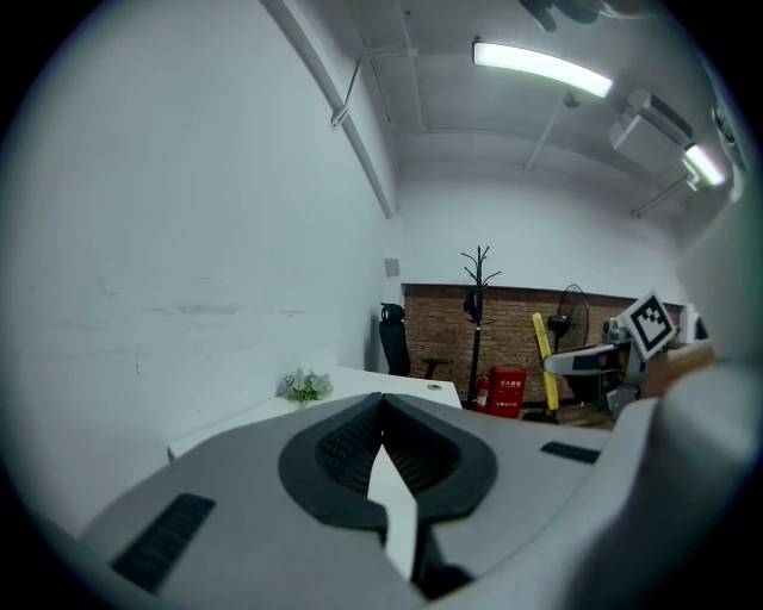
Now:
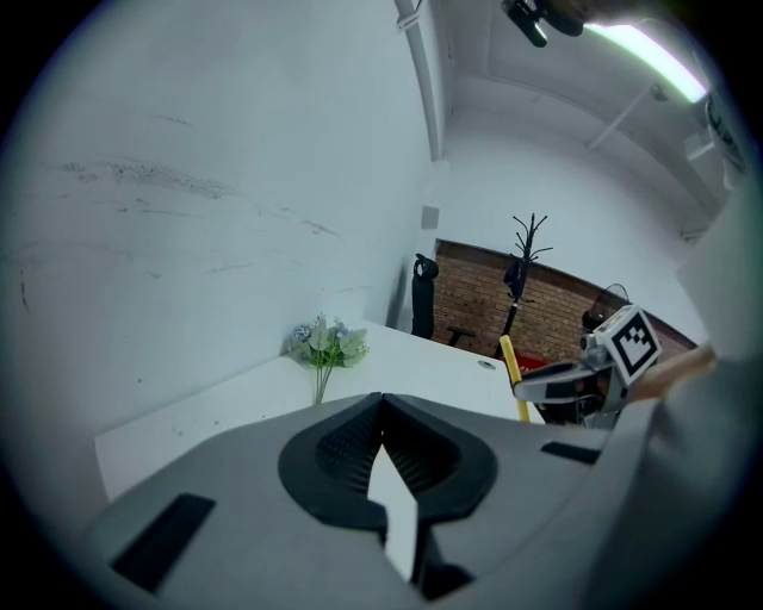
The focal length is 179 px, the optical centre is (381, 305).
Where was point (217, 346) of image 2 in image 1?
[239, 391]
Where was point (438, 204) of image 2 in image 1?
[396, 255]
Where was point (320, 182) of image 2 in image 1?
[287, 285]
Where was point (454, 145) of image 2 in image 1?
[405, 199]
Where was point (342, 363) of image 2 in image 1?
[315, 397]
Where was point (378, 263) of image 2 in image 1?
[344, 320]
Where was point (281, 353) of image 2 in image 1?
[276, 395]
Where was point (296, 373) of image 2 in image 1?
[286, 406]
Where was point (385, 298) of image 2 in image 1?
[359, 345]
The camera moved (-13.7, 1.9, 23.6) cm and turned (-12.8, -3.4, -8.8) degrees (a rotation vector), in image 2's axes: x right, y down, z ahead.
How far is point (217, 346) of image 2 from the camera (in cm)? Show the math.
In image 1: (239, 391)
Lens distortion: too large to triangulate
Estimated depth ~ 22.2 cm
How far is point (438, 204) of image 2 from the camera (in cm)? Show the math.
In image 1: (396, 255)
Lens distortion: too large to triangulate
Estimated depth ~ 149.1 cm
